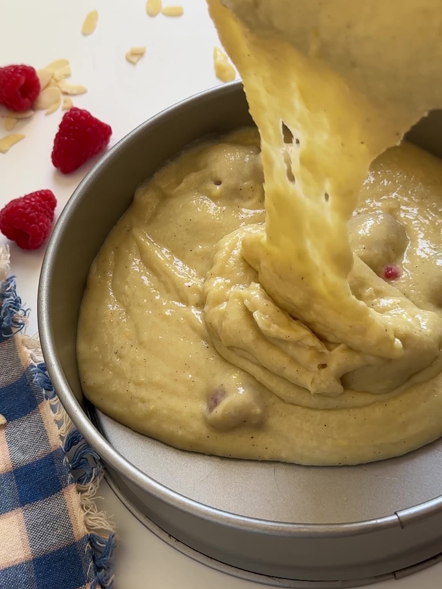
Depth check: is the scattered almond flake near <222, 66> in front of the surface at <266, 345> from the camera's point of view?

No.

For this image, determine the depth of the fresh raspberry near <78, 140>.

13.5 inches.

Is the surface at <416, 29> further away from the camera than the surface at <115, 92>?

No.

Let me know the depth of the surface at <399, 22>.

8.9 inches.

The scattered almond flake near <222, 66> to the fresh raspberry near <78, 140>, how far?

2.6 inches.

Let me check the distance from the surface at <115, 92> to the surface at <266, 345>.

5.5 inches.

